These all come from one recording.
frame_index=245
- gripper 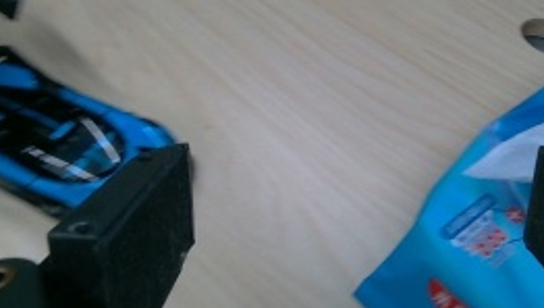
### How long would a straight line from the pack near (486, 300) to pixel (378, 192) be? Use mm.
103 millimetres

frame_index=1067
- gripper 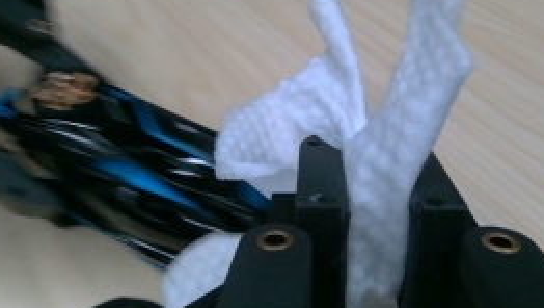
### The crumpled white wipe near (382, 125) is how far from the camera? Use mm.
90 millimetres

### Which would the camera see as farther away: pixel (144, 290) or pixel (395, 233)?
pixel (144, 290)

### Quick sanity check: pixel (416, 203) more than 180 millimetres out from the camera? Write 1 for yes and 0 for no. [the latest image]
0

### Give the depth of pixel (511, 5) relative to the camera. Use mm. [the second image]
285 millimetres

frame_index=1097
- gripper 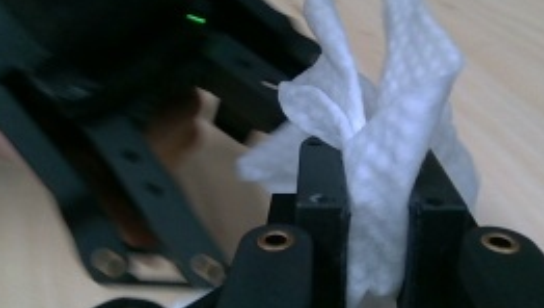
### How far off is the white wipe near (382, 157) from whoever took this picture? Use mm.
85 millimetres

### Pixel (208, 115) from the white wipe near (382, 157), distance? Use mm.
175 millimetres

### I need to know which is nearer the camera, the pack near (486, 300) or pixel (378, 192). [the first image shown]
the pack near (486, 300)

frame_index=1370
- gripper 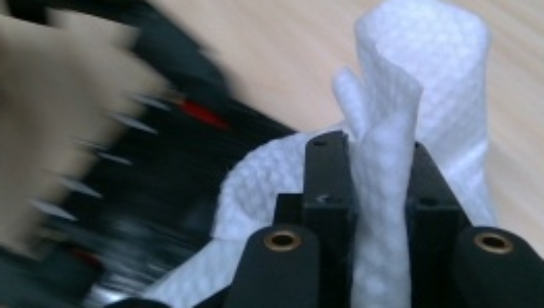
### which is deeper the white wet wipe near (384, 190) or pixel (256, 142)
pixel (256, 142)

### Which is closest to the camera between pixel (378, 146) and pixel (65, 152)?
pixel (378, 146)

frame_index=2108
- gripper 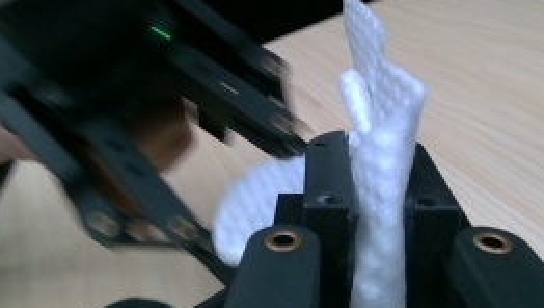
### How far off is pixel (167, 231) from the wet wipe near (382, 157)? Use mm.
72 millimetres

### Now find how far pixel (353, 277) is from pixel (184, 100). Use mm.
124 millimetres

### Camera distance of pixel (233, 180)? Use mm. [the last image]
340 millimetres

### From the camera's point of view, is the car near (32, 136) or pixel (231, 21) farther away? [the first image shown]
pixel (231, 21)

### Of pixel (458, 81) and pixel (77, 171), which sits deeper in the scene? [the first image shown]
pixel (458, 81)

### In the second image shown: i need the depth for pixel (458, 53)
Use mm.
91 millimetres

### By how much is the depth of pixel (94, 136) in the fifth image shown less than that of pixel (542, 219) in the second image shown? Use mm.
45 millimetres

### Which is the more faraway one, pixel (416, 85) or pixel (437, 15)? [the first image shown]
pixel (437, 15)

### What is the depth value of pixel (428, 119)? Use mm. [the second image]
88 millimetres

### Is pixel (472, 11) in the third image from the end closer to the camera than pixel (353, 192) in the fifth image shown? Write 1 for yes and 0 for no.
0

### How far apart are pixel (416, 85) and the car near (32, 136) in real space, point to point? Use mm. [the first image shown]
237 millimetres

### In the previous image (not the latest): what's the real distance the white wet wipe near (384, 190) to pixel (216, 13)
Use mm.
163 millimetres

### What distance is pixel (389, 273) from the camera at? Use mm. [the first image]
186 millimetres

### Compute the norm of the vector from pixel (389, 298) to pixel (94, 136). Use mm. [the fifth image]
100 millimetres

